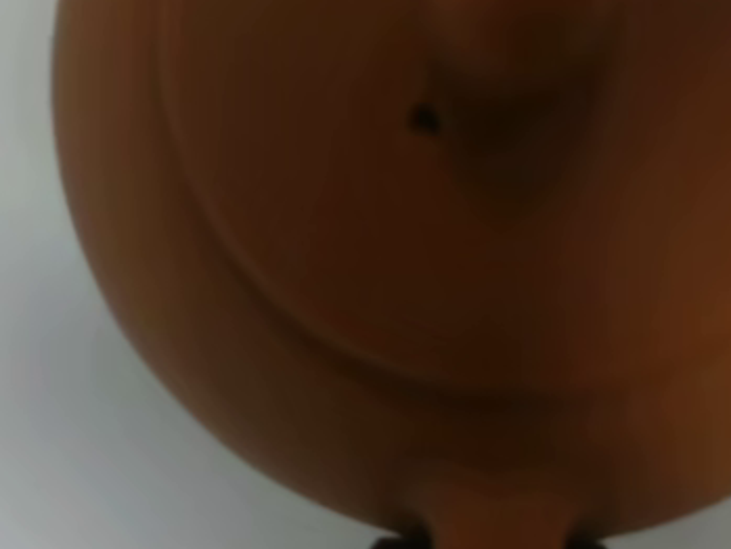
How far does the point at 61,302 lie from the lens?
303 millimetres

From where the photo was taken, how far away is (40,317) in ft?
1.007

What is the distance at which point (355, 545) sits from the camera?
0.260 metres

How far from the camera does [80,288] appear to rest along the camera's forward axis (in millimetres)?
300

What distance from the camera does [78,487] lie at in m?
0.301

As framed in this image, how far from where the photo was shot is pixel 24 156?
0.308 m

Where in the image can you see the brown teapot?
[516,145]

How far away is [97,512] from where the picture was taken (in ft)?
0.978

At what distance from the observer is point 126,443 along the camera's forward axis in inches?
11.54
